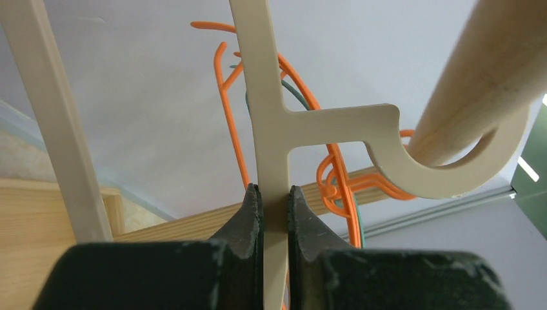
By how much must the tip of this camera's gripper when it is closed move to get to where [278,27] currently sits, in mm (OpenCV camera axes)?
(1, -221, 290)

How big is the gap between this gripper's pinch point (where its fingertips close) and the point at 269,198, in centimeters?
2.1

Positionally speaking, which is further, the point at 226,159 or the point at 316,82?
the point at 226,159

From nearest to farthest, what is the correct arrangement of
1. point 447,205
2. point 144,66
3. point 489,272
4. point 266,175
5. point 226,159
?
point 489,272 < point 266,175 < point 144,66 < point 226,159 < point 447,205

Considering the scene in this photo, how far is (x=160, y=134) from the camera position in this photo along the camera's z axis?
0.567 meters

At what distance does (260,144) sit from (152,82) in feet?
1.409

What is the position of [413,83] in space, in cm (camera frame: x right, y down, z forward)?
(26.8, -14.1, 55.0)

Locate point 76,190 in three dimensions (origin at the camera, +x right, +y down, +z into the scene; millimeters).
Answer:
(-105, 18, 144)

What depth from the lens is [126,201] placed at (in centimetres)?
63.9

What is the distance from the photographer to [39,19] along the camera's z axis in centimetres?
12.6

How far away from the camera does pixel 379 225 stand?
1007mm

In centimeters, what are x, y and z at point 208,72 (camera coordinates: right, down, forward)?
(-12.0, -14.3, 48.1)

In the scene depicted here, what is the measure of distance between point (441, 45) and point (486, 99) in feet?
1.513

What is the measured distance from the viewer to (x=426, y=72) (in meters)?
0.537

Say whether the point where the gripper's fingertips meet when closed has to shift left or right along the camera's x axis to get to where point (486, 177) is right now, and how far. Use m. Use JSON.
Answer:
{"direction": "right", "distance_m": 0.101}

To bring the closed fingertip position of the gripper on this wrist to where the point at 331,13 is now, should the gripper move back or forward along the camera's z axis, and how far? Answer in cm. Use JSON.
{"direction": "forward", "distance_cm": 28.4}

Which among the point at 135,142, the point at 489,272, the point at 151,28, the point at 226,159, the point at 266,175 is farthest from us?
the point at 226,159

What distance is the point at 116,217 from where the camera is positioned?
539 mm

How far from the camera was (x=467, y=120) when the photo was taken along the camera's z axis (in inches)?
5.16

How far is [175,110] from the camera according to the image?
0.530 meters

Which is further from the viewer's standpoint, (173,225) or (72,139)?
(173,225)

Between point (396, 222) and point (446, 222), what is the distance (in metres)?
0.160

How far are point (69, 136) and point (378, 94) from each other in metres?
0.532

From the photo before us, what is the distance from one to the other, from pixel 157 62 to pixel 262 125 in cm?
40.6

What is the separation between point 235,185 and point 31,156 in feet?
1.337

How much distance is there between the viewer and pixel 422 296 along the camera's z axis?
0.099ft

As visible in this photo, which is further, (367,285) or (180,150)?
(180,150)
